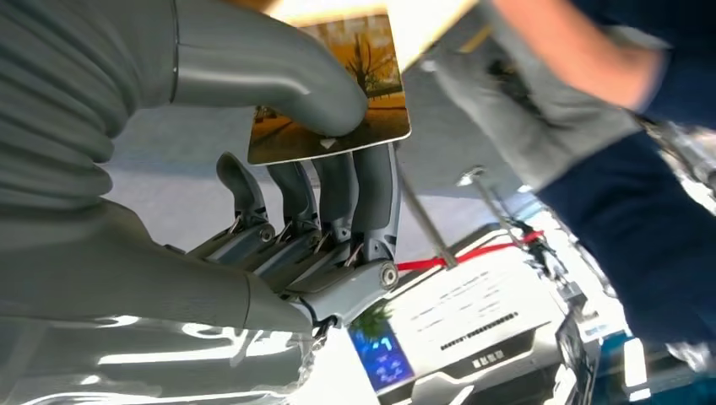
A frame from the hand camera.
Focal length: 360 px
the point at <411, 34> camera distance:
49.2 cm
